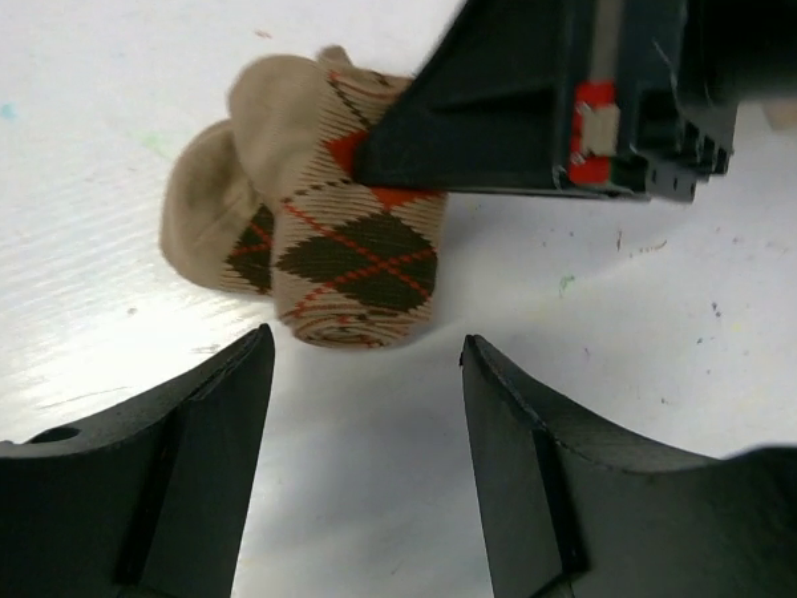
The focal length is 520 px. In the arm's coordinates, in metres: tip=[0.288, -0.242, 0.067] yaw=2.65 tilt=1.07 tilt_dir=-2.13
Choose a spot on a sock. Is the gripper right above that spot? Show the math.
Sock: pixel (267, 215)
Spot straight below the gripper: (360, 350)
Offset right in the picture ≈ -0.035 m
Offset up in the picture ≈ 0.049 m
Picture right, in the arm's axes = (cos(yaw), sin(yaw)) = (cos(2.65), sin(2.65)) = (-0.882, 0.472)
Picture up, in the arm's axes = (-sin(yaw), cos(yaw)) = (-0.472, -0.882)
Move = offset right * picture right + offset up * picture up = -0.035 * (-0.882, 0.472) + 0.049 * (-0.472, -0.882) = (0.008, -0.060) m
Goal = tip + move = (0.288, -0.242) + (0.008, -0.060) = (0.296, -0.302) m
Length of the move = sqrt(0.008^2 + (-0.060)^2) = 0.061 m
Lined up (within 0.02 m)? 0.061 >= 0.02, so no
